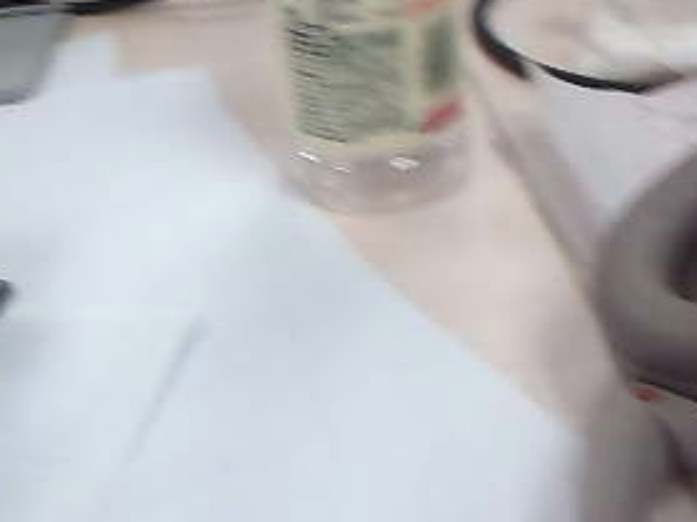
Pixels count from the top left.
- the point at x=106, y=128 camera distance: 45 cm.
- depth of the point at x=198, y=520: 28 cm.
- distance from camera to the paper sheet at pixel x=161, y=470: 30 cm.
